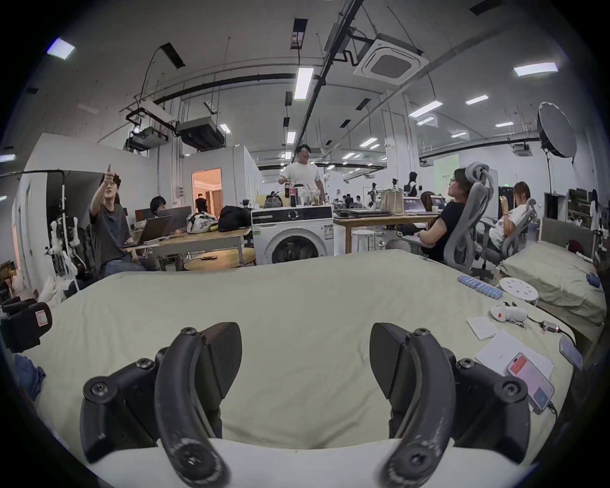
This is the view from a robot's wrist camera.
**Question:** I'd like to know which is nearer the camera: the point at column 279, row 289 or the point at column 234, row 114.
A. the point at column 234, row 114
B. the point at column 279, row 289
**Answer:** B

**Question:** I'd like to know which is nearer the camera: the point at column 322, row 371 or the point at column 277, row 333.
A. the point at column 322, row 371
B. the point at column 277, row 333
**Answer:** A

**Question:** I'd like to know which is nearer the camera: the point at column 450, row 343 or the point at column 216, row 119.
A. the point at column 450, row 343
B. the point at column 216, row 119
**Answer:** A

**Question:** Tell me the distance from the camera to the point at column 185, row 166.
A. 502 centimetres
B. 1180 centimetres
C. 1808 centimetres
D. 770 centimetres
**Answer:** A

